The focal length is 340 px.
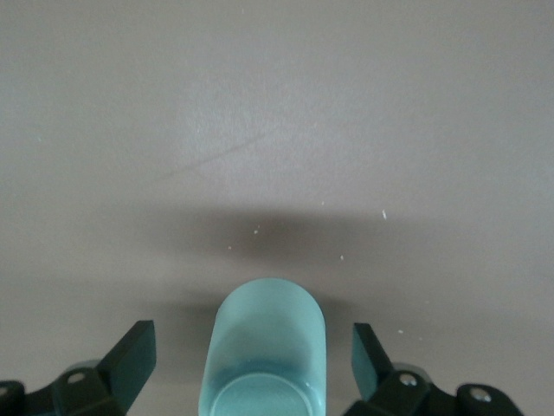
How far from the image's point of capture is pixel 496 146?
0.698 feet

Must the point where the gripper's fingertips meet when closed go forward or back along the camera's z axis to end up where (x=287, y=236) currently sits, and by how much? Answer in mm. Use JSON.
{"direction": "forward", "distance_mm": 56}

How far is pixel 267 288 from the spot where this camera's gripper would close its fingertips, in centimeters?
4.7

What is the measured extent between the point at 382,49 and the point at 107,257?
22.3 centimetres

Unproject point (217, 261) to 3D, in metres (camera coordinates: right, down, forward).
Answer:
(-0.041, 0.034, 0.222)

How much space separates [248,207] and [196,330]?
0.091 metres

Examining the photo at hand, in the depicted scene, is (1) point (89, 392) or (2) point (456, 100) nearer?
(1) point (89, 392)

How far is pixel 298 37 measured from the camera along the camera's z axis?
209 millimetres

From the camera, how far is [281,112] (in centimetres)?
21.3

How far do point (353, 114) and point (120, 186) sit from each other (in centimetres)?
15.8

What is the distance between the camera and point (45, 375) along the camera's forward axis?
0.756 ft

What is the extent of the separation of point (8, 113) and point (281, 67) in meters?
0.179

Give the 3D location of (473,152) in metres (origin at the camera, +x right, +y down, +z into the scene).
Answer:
(0.124, -0.036, 0.213)

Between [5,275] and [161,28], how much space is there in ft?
0.637

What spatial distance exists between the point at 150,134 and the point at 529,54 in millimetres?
244

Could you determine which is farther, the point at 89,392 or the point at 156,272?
the point at 156,272

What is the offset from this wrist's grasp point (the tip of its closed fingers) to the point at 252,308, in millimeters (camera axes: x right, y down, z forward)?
(-4, -5, 24)

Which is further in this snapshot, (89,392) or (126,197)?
(126,197)

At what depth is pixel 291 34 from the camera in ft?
0.684

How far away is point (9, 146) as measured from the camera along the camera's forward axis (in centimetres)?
21.7

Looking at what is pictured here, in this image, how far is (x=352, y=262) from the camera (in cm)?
22.1

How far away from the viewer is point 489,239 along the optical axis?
0.218 metres

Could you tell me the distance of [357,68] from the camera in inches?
8.26

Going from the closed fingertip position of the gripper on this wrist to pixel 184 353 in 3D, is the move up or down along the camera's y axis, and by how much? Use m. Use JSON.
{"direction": "down", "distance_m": 0.038}

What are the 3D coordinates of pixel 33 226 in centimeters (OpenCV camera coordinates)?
(-16.4, 1.2, 22.1)
